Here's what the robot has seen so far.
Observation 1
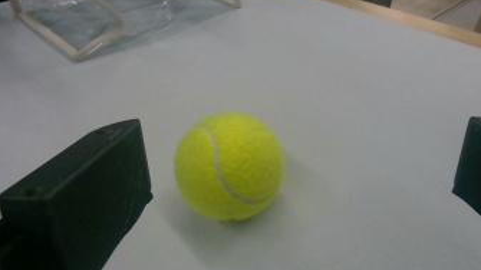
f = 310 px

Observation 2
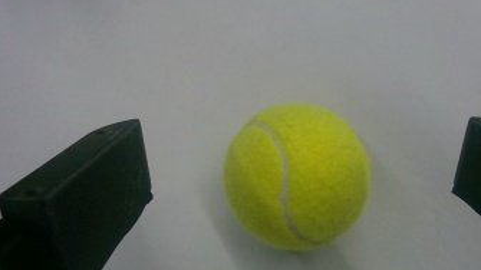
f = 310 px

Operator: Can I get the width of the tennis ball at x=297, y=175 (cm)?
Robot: Measured across, the tennis ball at x=297, y=175 comes to 6.1 cm.
